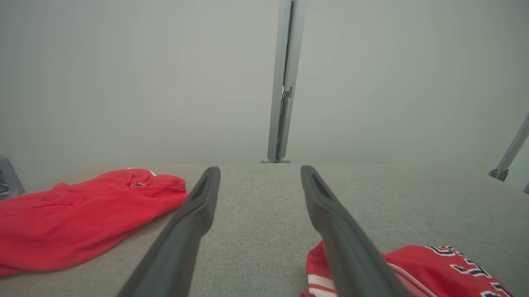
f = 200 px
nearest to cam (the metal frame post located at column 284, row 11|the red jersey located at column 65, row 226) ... red jersey
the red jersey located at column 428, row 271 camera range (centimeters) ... 18.3
